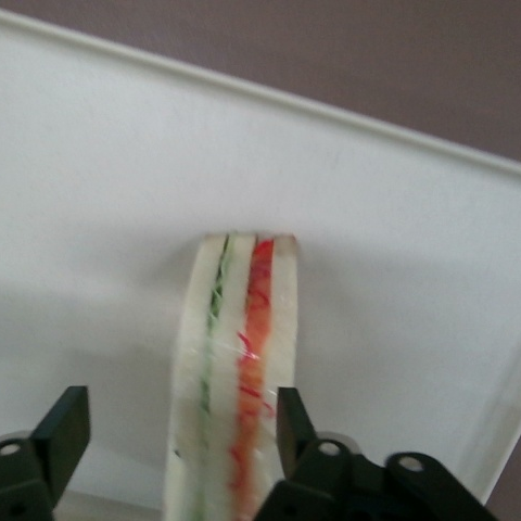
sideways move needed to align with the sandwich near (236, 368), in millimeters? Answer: Just about 20 mm to the right.
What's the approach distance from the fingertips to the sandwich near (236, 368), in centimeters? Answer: Something like 0.7 cm.
